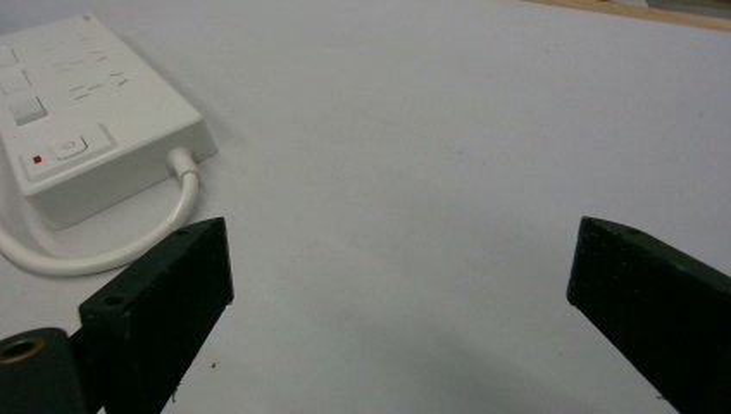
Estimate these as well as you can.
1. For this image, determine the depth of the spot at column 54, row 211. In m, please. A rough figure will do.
0.17
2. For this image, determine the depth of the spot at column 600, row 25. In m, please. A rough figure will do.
0.31
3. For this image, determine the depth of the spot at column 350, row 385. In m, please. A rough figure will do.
0.13
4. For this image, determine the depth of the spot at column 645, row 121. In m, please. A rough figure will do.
0.22
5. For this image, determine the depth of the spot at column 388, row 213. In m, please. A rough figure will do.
0.18
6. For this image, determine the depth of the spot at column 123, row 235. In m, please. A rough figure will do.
0.17
